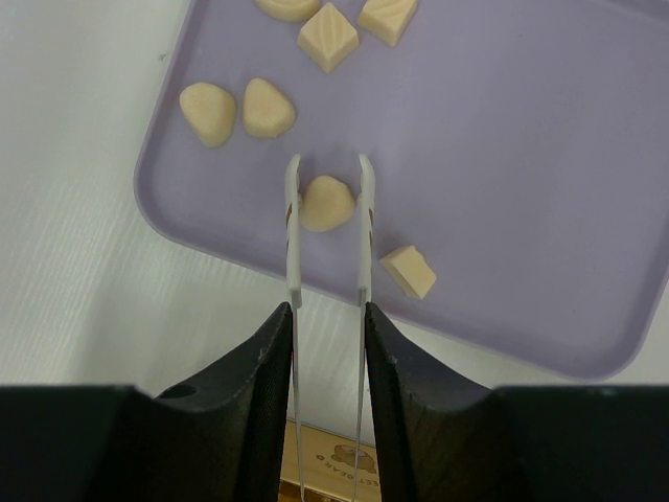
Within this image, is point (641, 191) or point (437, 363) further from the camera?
point (641, 191)

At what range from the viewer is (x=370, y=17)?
224mm

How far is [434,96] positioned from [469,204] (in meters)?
0.07

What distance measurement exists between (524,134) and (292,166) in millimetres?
138

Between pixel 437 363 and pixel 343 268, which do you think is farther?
pixel 343 268

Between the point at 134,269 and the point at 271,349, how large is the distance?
0.18 meters

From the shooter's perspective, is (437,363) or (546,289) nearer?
(437,363)

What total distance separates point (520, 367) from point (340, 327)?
113mm

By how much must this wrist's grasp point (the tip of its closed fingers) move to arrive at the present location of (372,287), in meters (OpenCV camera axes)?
(0.026, 0.000, 0.095)

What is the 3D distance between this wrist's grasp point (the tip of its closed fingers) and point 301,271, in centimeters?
9.5

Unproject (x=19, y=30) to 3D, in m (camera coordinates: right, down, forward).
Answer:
(-0.182, -0.128, 0.235)

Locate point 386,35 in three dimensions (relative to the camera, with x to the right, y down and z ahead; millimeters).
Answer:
(30, -123, 230)

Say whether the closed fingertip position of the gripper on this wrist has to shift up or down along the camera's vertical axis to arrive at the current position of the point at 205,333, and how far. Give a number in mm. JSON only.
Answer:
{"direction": "down", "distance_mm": 28}

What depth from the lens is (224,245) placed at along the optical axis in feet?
0.79

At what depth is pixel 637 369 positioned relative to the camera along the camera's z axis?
0.25m

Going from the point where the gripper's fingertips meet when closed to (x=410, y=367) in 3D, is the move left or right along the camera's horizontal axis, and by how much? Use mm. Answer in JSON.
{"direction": "right", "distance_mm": 18}

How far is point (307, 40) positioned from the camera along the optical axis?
0.732 feet

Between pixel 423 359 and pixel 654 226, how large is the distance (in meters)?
0.23

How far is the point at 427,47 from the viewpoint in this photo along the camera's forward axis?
0.24 meters

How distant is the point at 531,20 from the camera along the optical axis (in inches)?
9.33

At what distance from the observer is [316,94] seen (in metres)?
0.24

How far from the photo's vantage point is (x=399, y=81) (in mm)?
238

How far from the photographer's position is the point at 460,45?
237 millimetres

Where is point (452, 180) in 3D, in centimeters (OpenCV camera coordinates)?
(7.0, -4.2, 24.1)

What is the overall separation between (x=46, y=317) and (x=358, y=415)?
19.8cm
